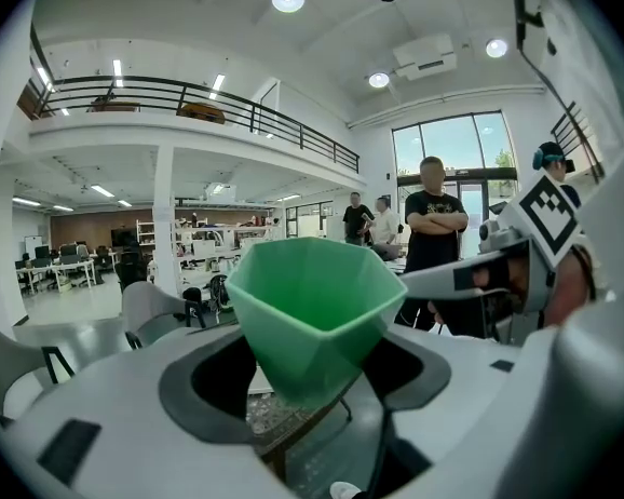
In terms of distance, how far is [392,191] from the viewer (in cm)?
457.9

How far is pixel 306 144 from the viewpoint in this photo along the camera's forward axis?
11.952ft

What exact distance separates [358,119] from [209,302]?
6.611 meters

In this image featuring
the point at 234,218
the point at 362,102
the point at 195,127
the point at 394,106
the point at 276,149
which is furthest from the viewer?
the point at 234,218

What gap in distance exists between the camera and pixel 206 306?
2.032 m

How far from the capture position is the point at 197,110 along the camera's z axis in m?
1.886

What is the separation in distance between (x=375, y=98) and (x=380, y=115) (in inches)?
36.65

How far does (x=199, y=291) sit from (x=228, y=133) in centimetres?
245.1

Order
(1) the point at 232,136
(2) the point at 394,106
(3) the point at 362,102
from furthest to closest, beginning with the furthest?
(3) the point at 362,102 → (2) the point at 394,106 → (1) the point at 232,136

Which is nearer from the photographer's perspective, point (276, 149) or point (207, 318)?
point (207, 318)

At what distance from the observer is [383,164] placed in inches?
181.77

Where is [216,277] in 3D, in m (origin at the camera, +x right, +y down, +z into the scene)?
(-1.422, 0.422, 2.213)

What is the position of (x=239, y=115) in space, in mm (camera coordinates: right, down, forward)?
(-1311, -2455, 2291)

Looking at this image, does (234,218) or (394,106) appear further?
(234,218)

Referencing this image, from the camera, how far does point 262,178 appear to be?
13.500 ft

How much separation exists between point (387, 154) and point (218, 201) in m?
4.986

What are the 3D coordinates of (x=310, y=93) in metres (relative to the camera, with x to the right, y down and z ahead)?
(0.001, -4.242, 3.396)

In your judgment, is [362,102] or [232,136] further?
[362,102]

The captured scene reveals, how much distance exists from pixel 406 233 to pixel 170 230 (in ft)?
18.356

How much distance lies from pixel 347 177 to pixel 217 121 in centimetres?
340.2

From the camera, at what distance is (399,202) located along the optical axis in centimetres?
465.4

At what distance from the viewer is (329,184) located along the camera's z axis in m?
4.244

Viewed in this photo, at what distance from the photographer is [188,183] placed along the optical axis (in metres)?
3.564
